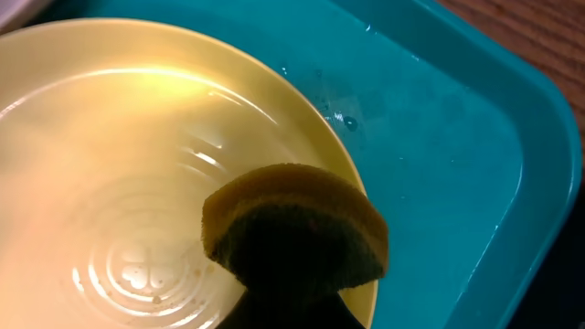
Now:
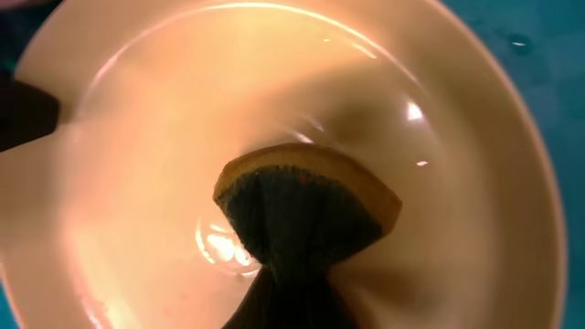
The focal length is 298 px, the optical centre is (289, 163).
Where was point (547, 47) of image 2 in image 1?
[361, 125]
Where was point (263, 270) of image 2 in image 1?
on the gripper
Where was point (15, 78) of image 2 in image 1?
out of view
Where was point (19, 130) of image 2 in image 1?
out of view
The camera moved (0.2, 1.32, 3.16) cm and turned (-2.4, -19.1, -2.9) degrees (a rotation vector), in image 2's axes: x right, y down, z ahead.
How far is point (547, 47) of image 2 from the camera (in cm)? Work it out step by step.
Same point in image 1: (361, 125)
Lens distortion: small
Without the rotation = (361, 125) rotated by (2.4, 19.1, 2.9) degrees = (484, 112)
Disparity in y = 112 - 47 = 65 px
Pixels from centre = 112 - 163 = -51 px
Depth = (focal length * move down - pixels from centre * move ahead) / disparity = (298 * 1.32 - (-51) * 3.16) / 65 = (393.36 - (-161.16)) / 65 = 554.52 / 65 = 8.5 cm
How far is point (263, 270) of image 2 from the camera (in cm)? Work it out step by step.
Same point in image 1: it moves with the camera, so can't triangulate
Depth by eye ≈ 8.2 cm
